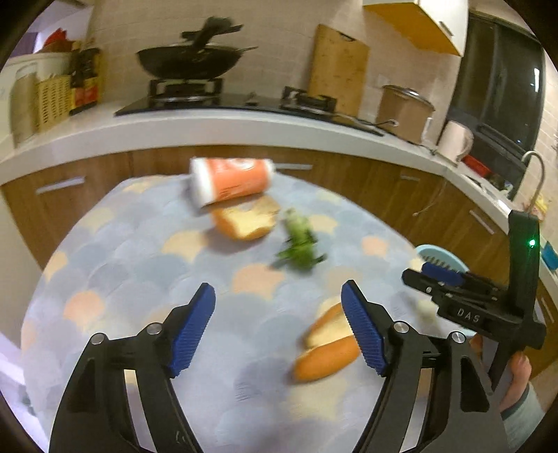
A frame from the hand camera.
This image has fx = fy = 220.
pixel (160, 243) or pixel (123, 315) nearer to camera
Pixel (123, 315).
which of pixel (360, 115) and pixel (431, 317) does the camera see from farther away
Pixel (360, 115).
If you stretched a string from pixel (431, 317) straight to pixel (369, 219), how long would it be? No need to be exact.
Roughly 0.21 m.
